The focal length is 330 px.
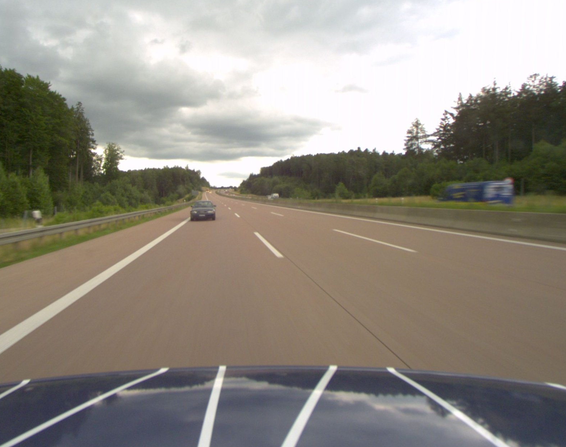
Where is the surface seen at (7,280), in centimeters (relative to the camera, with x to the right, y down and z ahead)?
(-601, 127, 622)

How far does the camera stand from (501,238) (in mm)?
12768

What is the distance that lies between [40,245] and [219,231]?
8.10 m

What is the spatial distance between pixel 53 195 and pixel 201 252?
2855 inches

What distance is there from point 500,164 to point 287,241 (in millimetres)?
88851

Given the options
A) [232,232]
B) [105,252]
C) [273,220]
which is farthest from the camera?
[273,220]

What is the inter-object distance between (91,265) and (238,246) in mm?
4643

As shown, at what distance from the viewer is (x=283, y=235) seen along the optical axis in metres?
14.1

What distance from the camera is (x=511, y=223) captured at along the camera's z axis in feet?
41.5

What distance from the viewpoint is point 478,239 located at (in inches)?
491

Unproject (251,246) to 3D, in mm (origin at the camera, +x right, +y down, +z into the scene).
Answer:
(-1175, 758, 10977)

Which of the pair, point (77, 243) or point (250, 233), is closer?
point (77, 243)

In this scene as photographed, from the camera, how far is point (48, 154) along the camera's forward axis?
6667 cm

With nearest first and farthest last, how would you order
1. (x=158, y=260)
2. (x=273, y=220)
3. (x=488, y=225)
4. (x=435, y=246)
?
(x=158, y=260), (x=435, y=246), (x=488, y=225), (x=273, y=220)

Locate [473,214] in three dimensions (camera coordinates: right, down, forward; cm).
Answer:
(713, -42, 1436)

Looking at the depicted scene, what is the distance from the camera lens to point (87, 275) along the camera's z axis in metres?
6.79

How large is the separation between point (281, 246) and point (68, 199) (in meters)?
78.9

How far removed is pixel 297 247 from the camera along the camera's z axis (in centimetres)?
1073

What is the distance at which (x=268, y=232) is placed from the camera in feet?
49.4

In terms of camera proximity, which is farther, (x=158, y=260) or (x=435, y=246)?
(x=435, y=246)

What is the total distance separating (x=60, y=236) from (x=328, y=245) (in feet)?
30.9

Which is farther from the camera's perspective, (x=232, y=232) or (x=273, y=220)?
(x=273, y=220)

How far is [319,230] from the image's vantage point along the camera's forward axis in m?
15.7
